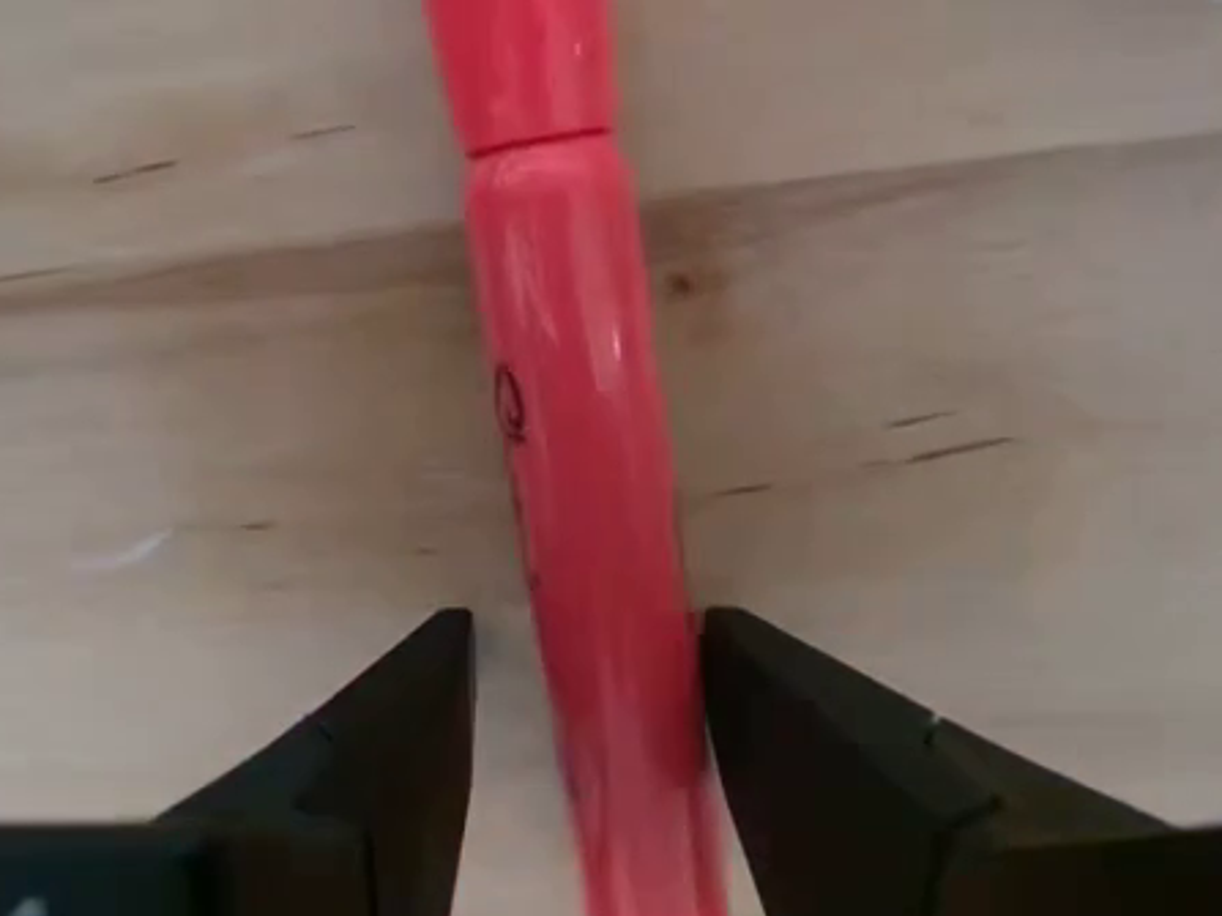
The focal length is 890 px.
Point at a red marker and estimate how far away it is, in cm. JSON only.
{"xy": [523, 50], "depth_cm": 8.0}
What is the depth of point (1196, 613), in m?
0.108
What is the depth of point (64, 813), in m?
0.123
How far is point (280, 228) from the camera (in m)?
0.096
